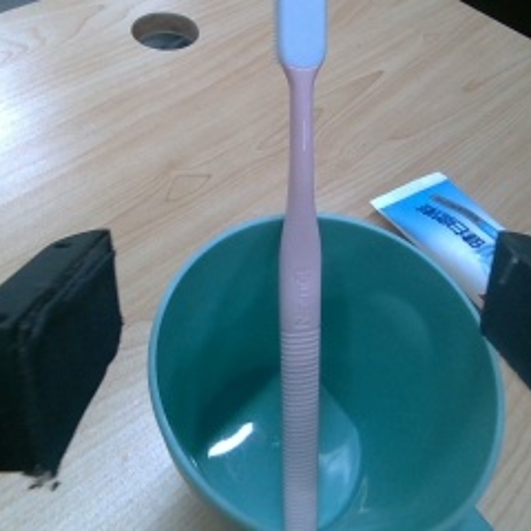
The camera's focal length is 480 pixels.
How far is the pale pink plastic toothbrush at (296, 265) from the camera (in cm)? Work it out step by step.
Actual span ≈ 1.1 cm
Opposite edges: (279, 265), (319, 265)
Apparent span = 319 - 279 = 40 px
Distance from the camera = focal length × actual span / apparent span = 480 × 1.1 / 40 = 13.2 cm
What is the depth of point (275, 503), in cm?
18.5
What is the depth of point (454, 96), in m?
0.351
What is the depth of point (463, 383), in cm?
13.1
